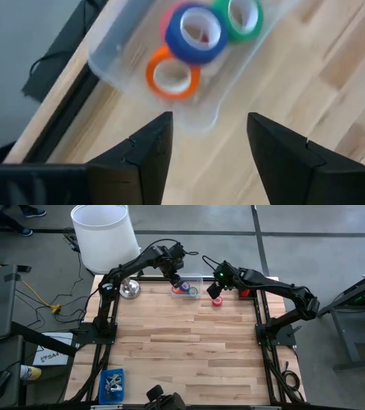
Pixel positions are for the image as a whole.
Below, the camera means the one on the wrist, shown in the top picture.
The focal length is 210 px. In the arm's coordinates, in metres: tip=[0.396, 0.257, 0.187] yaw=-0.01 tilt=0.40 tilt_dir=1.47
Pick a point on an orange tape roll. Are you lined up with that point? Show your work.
Orange tape roll: pixel (173, 76)
Spot straight below the gripper: (195, 109)
Error right in the picture ~ -0.028 m
Error up in the picture ~ 0.042 m
Picture right, in the arm's axes = (cos(yaw), sin(yaw)) = (cos(-0.01), sin(-0.01)) = (1.000, -0.010)
Picture up, in the arm's axes = (-sin(yaw), cos(yaw)) = (0.010, 1.000)
Move = error right * picture right + error up * picture up = -0.028 * (1.000, -0.010) + 0.042 * (0.010, 1.000) = (-0.028, 0.042) m
New position = tip + move = (0.396, 0.257) + (-0.028, 0.042) = (0.368, 0.299) m
Length of the move = sqrt((-0.028)**2 + 0.042**2) = 0.050 m
Lined up (within 0.02 m)? 0.050 >= 0.02, so no
